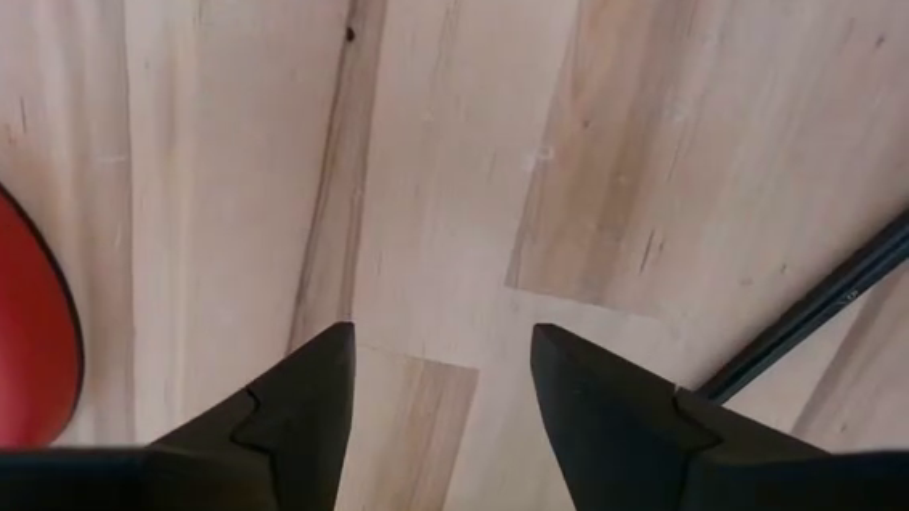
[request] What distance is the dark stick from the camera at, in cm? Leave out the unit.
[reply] 12.6
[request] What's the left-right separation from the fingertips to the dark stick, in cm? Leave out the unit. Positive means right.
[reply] +10.8
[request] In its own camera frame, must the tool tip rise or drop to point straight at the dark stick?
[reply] up
